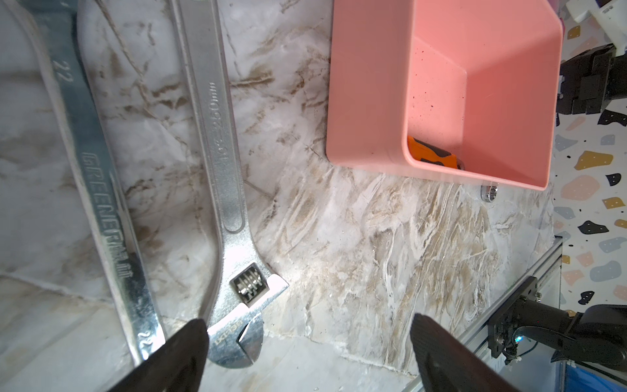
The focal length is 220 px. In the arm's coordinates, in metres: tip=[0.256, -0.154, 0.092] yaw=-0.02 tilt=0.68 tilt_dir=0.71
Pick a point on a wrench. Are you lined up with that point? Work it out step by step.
Wrench: pixel (247, 286)
Going straight down, the gripper lands at: (260, 278)
Offset right in the picture ≈ -0.009 m
Offset up in the picture ≈ -0.003 m
Picture right, in the arm's axes = (cos(yaw), sin(yaw)) = (cos(-0.02), sin(-0.02)) = (1.000, -0.020)
Picture up, in the arm's axes = (-sin(yaw), cos(yaw)) = (0.020, 1.000)
Move = offset right × picture right + offset up × picture up = -0.009 × (1.000, -0.020) + (-0.003) × (0.020, 1.000) = (-0.009, -0.003) m
Target = tip + move = (0.256, -0.154) + (-0.009, -0.003) = (0.247, -0.157) m
Length of the move = √((-0.009)² + (-0.003)²) = 0.009 m
Lined up (within 0.02 m)? 0.009 < 0.02, so yes
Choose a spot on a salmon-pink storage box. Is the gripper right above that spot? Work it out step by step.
Salmon-pink storage box: pixel (445, 71)
Going straight down, the gripper lands at: (260, 278)
Offset right in the picture ≈ 0.225 m
Offset up in the picture ≈ 0.190 m
Picture right, in the arm's axes = (cos(yaw), sin(yaw)) = (cos(-0.02), sin(-0.02)) = (1.000, -0.020)
Picture up, in the arm's axes = (-sin(yaw), cos(yaw)) = (0.020, 1.000)
Move = offset right × picture right + offset up × picture up = 0.225 × (1.000, -0.020) + 0.190 × (0.020, 1.000) = (0.229, 0.185) m
Target = tip + move = (0.256, -0.154) + (0.229, 0.185) = (0.485, 0.031) m
Length of the move = √(0.229² + 0.185²) = 0.294 m
Lined up (within 0.02 m)? 0.294 ≥ 0.02, so no
